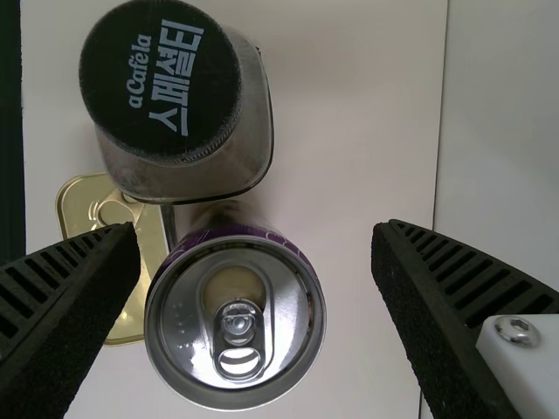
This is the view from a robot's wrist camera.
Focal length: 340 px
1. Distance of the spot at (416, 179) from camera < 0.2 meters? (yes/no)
No.
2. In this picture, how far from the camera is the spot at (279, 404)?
0.266 meters.
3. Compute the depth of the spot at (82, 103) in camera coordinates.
0.227 meters.
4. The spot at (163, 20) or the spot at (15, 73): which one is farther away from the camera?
The spot at (15, 73).
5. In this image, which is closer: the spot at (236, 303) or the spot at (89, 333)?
The spot at (89, 333).
